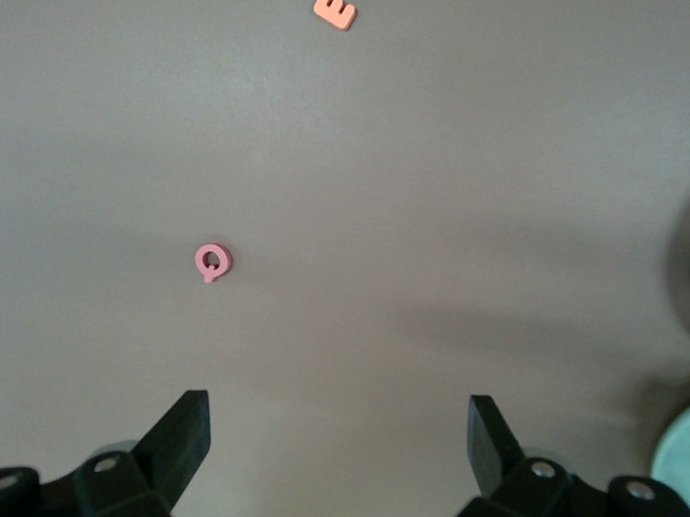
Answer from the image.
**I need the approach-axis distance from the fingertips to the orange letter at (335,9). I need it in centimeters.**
About 21.9 centimeters.

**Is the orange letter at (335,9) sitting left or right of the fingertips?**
Left.

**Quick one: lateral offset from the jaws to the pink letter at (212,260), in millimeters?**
141 millimeters to the left.

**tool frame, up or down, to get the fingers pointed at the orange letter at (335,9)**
Up.

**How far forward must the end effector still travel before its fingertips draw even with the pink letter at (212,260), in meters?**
About 0.265 meters.

